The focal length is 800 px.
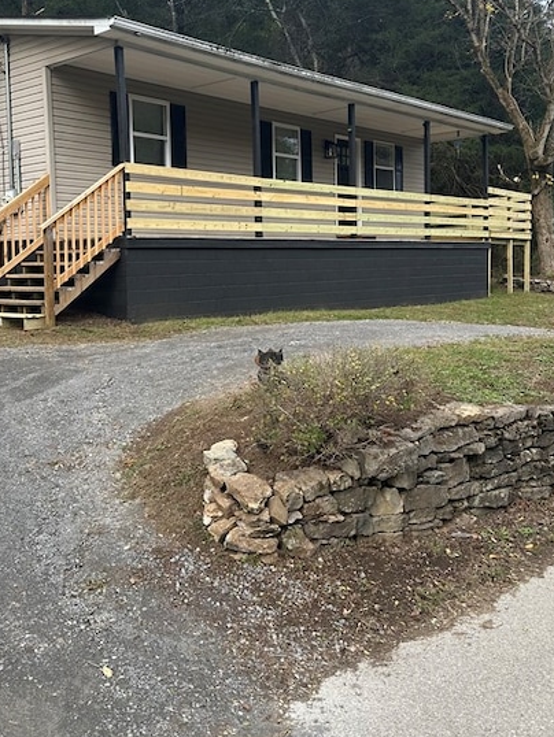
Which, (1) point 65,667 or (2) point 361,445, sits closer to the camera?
(1) point 65,667

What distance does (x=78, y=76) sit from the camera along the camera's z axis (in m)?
11.2

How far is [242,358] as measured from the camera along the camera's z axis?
25.1 ft

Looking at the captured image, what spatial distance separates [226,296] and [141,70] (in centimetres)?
360

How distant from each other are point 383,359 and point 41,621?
2703 millimetres

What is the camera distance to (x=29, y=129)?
1110 cm

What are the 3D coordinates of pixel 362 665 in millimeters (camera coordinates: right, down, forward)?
(349, 1223, 3516)

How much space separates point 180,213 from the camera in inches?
416

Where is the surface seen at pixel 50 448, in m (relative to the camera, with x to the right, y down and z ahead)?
(-1.55, 0.55, 5.48)

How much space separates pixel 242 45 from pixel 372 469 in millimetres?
23276

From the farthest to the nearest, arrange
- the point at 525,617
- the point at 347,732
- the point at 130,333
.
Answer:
the point at 130,333 > the point at 525,617 > the point at 347,732

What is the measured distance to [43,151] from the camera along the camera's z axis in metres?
10.9

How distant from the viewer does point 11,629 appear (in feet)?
11.3

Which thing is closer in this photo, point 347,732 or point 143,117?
point 347,732

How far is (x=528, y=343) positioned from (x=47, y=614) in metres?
5.71

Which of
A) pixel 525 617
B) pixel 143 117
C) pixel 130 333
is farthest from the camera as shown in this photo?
pixel 143 117

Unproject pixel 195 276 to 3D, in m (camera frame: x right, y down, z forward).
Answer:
(-1.09, -1.24, 10.64)

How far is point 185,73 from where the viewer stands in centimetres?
1151

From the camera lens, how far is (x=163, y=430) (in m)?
5.54

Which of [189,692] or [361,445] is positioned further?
[361,445]

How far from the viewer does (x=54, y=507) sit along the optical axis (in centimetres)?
462

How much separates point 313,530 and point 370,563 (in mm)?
337

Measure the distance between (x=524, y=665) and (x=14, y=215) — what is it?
896 cm
